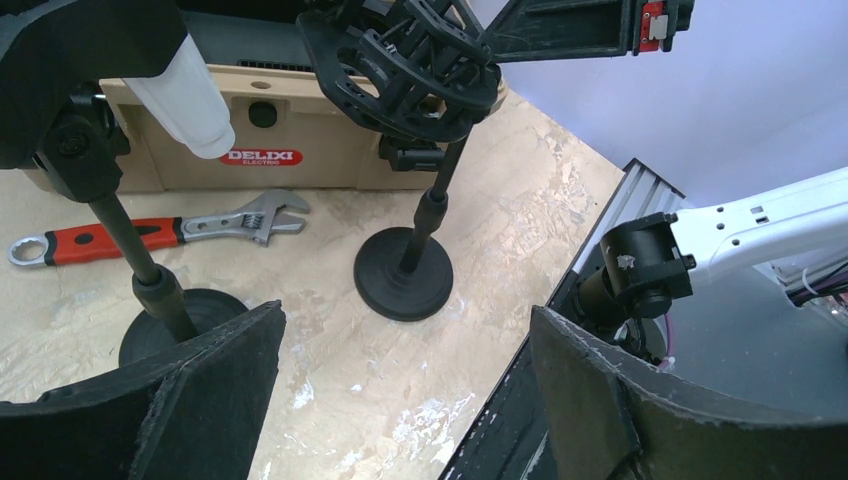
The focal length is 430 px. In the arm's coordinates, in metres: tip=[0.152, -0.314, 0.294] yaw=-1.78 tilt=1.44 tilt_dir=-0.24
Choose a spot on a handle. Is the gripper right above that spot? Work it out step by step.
Handle: at (80, 244)
Where the gripper would land: (339, 444)
Gap right in the picture ≈ -0.252 m
Gap up in the picture ≈ 0.150 m
Picture right, in the arm's axes = (cos(yaw), sin(yaw)) = (cos(-1.78), sin(-1.78)) = (-0.208, -0.978)
Picture up, in the arm's axes = (-sin(yaw), cos(yaw)) = (0.978, -0.208)
Move = gap right × picture right + gap up × picture up = -0.252 × (-0.208, -0.978) + 0.150 × (0.978, -0.208) = (0.199, 0.215) m
New position = tip + move = (0.152, -0.314) + (0.199, 0.215) = (0.351, -0.099) m
Length of the move = √(0.199² + 0.215²) = 0.293 m
Lined up (within 0.02 m)? 0.293 ≥ 0.02, so no
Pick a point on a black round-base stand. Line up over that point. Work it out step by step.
Black round-base stand: at (404, 295)
Where the gripper would land: (339, 444)
Gap right in the picture ≈ 0.049 m
Gap up in the picture ≈ 0.142 m
Picture right, in the arm's axes = (cos(yaw), sin(yaw)) = (cos(-1.78), sin(-1.78)) = (-0.208, -0.978)
Picture up, in the arm's axes = (-sin(yaw), cos(yaw)) = (0.978, -0.208)
Move = gap right × picture right + gap up × picture up = 0.049 × (-0.208, -0.978) + 0.142 × (0.978, -0.208) = (0.129, -0.077) m
New position = tip + move = (0.152, -0.314) + (0.129, -0.077) = (0.281, -0.391) m
Length of the move = √(0.129² + (-0.077)²) = 0.150 m
Lined up before the move (within 0.02 m)? 0.150 ≥ 0.02, so no
